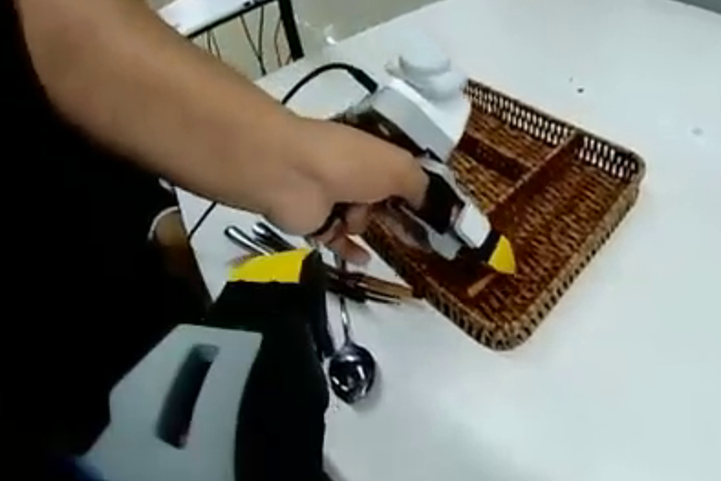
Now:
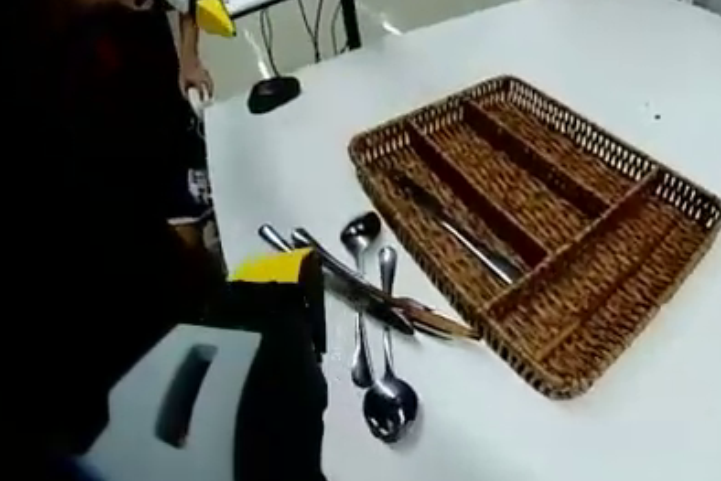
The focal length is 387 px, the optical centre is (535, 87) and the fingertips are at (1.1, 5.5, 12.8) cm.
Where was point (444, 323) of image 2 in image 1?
[390, 287]
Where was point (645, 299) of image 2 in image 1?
[573, 251]
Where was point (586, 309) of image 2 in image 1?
[519, 266]
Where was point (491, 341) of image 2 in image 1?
[433, 299]
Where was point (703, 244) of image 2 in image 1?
[622, 195]
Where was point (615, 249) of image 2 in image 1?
[543, 210]
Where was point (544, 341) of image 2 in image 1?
[483, 297]
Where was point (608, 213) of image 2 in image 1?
[529, 175]
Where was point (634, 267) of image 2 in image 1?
[562, 225]
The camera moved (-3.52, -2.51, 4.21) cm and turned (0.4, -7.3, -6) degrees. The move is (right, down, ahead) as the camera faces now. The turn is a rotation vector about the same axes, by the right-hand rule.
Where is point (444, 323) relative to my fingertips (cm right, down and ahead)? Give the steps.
In image 1: (390, 287)
Lens distortion: too large to triangulate
Depth by eye ≈ 27.2 cm
Right of the camera ≈ -7.6 cm
Down from the camera ≈ 19.6 cm
From the fingertips = (right, down, depth) - fingertips = (-7.6, 19.6, 27.2) - (1.1, 5.5, 12.8) = (-8.7, 14.1, 14.4) cm
Would closing now pinch that exact spot? no
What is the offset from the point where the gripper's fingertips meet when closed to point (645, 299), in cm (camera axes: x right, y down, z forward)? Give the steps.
In image 1: (573, 251)
Lens distortion: too large to triangulate
Depth by eye ≈ 31.1 cm
Right of the camera ≈ 10.2 cm
Down from the camera ≈ 19.7 cm
From the fingertips = (right, down, depth) - fingertips = (10.2, 19.7, 31.1) - (1.1, 5.5, 12.8) = (9.1, 14.2, 18.3) cm
Would closing now pinch that exact spot? no
